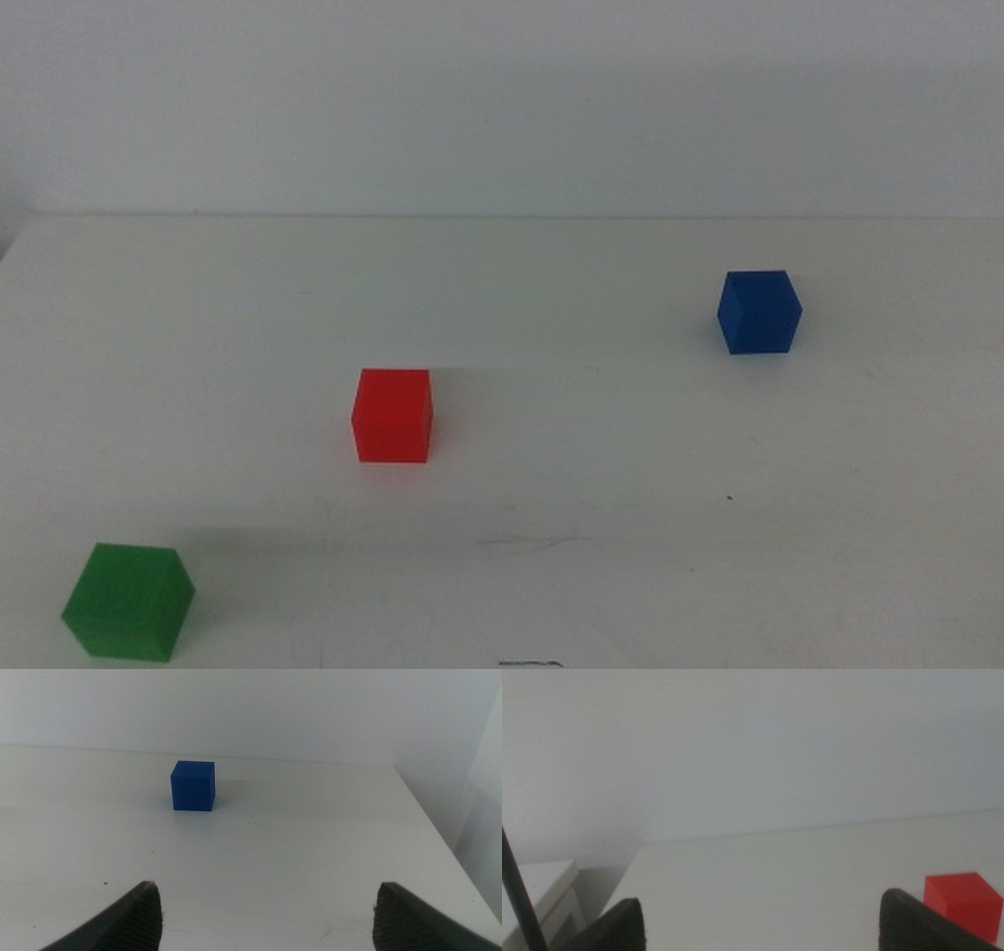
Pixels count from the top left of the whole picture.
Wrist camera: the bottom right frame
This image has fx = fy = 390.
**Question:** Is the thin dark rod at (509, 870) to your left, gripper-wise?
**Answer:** Yes.

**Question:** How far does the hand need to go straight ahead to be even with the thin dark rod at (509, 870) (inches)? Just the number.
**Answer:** 11.5

